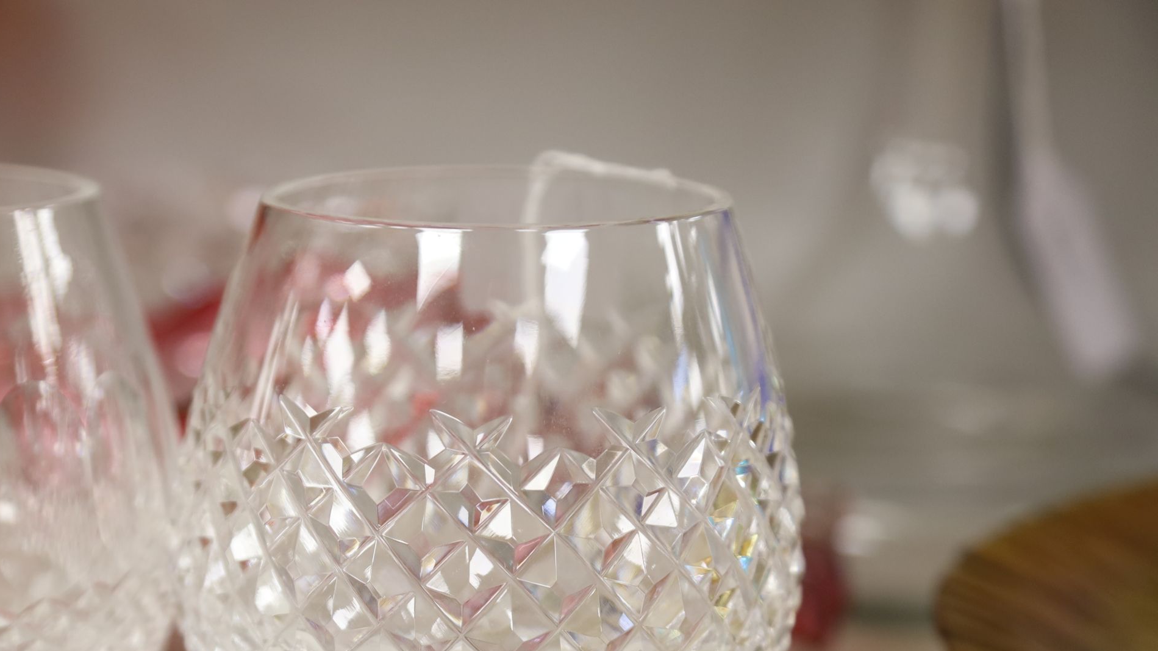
[INFO] the glass rim near column 489, row 169 depth: 44.2 cm.
[INFO] excess range of the point at column 772, row 183 relative to the point at column 646, row 643: 24.9 cm.
[INFO] d(the clear glass goblet near column 485, row 586, the glass rim near column 489, row 169): 7.2 cm.
[INFO] the clear glass goblet near column 485, row 586 depth from viewpoint: 40.2 cm.
[INFO] depth reading for the point at column 686, row 600: 40.5 cm.
[INFO] viewer distance to the point at column 84, row 533: 43.5 cm.
[INFO] 3D distance between the point at column 772, row 183 and the point at column 646, row 643: 27.3 cm.
[INFO] 3D dist the point at column 84, row 533 to the point at column 686, row 600: 8.7 cm.
